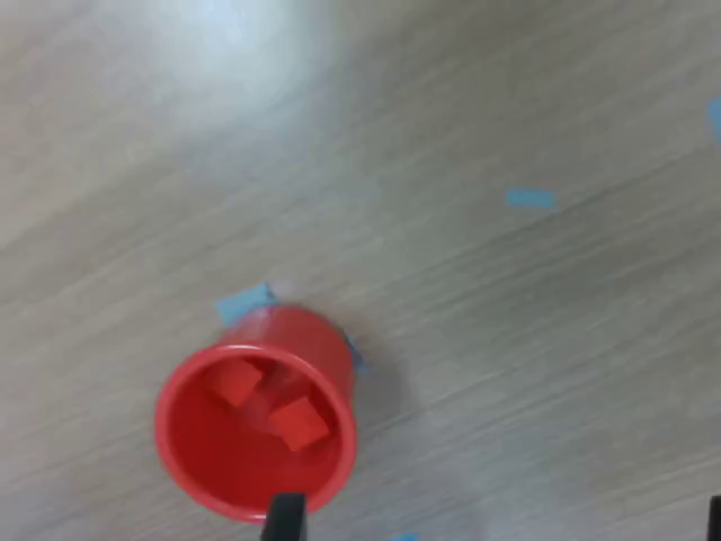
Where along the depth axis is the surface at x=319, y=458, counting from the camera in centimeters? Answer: about 35.4 centimeters
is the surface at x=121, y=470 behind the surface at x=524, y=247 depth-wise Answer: yes
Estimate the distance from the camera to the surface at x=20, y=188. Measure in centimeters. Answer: about 36.6 centimeters
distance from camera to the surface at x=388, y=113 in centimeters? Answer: about 33.5 centimeters
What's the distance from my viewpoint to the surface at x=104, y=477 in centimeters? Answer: about 42.4 centimeters
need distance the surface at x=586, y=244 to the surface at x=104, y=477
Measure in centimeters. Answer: about 31.3 centimeters
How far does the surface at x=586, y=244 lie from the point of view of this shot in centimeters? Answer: about 34.8 centimeters
